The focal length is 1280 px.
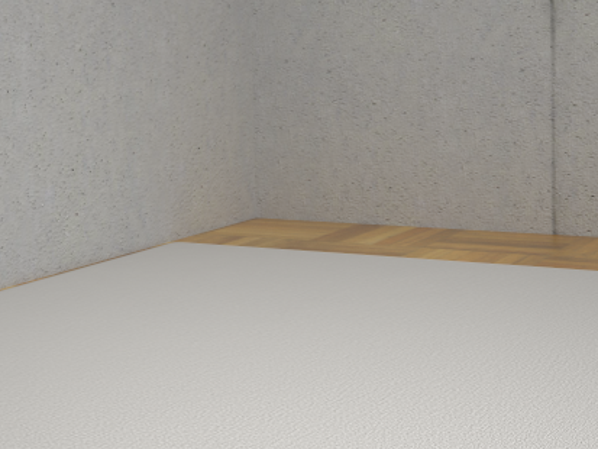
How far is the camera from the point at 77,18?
4.65m

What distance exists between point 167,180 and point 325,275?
104 cm

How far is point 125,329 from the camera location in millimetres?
3743

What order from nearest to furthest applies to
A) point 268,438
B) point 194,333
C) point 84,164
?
point 268,438
point 194,333
point 84,164

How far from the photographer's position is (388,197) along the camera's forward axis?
18.4 ft

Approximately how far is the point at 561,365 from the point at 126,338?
3.94ft

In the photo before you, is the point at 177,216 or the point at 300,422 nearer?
the point at 300,422

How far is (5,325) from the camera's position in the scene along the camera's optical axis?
12.6 feet

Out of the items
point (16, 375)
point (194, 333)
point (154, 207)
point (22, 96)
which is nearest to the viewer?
point (16, 375)

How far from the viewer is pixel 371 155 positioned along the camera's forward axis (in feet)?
18.4

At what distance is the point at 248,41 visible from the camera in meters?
5.78

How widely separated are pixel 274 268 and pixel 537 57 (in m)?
1.46

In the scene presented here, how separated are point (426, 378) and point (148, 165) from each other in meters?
2.24

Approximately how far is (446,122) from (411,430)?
282 cm

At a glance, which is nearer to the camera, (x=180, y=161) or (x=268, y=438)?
(x=268, y=438)

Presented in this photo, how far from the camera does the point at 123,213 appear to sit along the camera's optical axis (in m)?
4.99

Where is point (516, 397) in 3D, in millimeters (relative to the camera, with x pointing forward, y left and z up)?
(2996, -497, -393)

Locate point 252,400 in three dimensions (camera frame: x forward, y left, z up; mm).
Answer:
(3010, 108, -404)

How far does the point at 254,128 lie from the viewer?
586 centimetres

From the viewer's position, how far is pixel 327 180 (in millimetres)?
5725

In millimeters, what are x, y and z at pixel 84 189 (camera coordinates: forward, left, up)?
(4756, 798, 133)

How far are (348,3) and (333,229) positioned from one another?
3.24ft

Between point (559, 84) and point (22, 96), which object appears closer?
point (22, 96)
